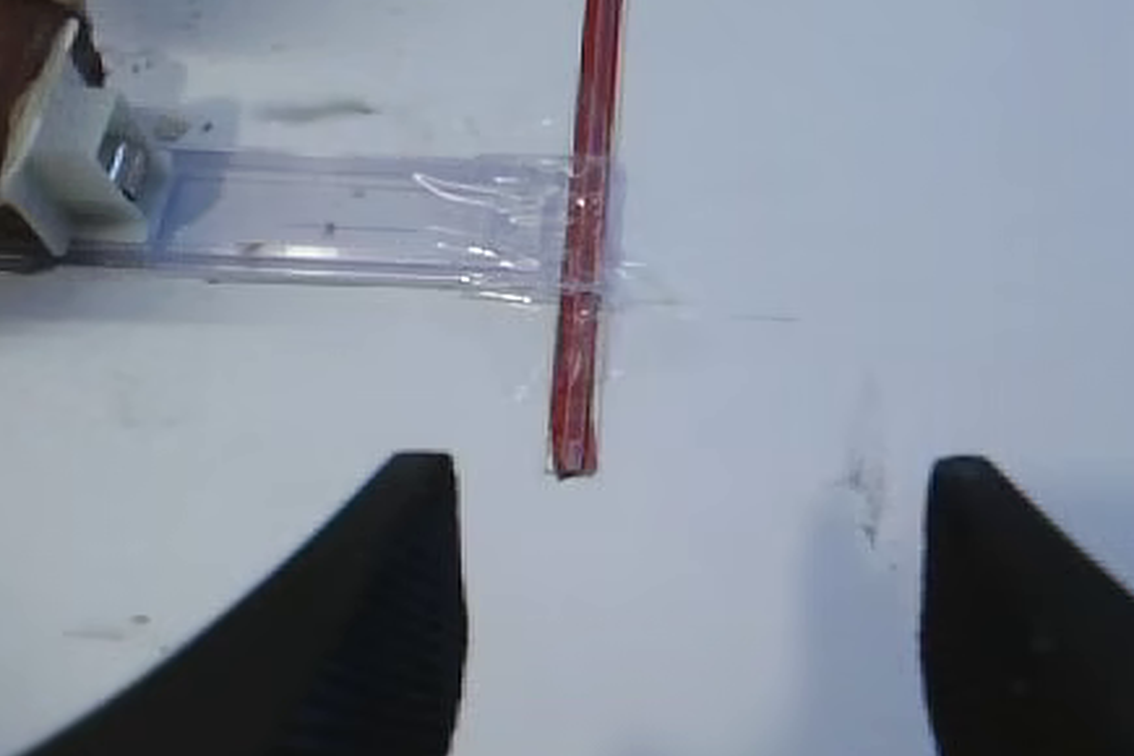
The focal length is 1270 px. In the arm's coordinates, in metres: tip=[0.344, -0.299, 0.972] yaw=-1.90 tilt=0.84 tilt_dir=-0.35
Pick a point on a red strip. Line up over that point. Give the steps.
Red strip: pixel (574, 376)
Going straight down, the gripper lands at: (667, 719)
Error right in the picture ≈ -0.023 m
Error up in the picture ≈ 0.078 m
Picture right, in the arm's axes = (cos(yaw), sin(yaw)) = (cos(-1.90), sin(-1.90)) = (-0.323, -0.946)
Picture up, in the arm's axes = (-sin(yaw), cos(yaw)) = (0.946, -0.323)
Move = error right * picture right + error up * picture up = -0.023 * (-0.323, -0.946) + 0.078 * (0.946, -0.323) = (0.081, -0.003) m
New position = tip + move = (0.344, -0.299) + (0.081, -0.003) = (0.425, -0.302) m
Length of the move = sqrt(0.081^2 + (-0.003)^2) = 0.081 m
Already lined up (within 0.02 m)? 0.081 >= 0.02, so no
